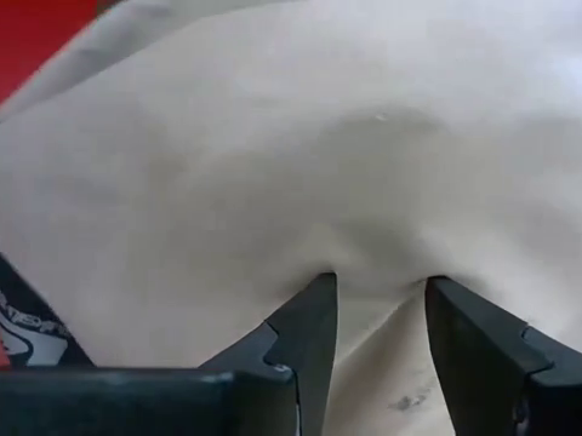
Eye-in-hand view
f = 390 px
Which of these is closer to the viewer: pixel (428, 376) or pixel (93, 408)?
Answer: Closer: pixel (93, 408)
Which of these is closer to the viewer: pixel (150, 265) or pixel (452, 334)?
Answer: Closer: pixel (452, 334)
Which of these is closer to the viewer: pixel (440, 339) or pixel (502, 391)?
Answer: Closer: pixel (502, 391)
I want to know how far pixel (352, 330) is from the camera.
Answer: Estimated at 11 cm.
